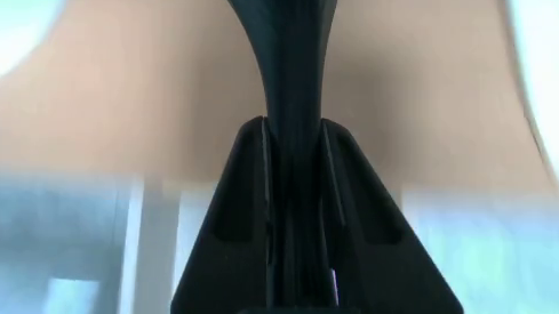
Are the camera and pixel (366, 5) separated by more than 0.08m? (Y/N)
Y.
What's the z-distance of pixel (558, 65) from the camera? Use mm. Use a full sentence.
The camera sees pixel (558, 65) at a depth of 188mm.
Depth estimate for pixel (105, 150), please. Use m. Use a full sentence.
The estimated depth of pixel (105, 150) from the camera is 0.210m.
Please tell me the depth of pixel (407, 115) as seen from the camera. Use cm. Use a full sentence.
The camera is separated from pixel (407, 115) by 19.7cm.
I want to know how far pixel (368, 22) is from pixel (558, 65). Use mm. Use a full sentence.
The vector from pixel (368, 22) to pixel (558, 65) has a length of 95mm.
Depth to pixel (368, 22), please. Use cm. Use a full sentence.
The range from the camera to pixel (368, 22) is 20.4cm.
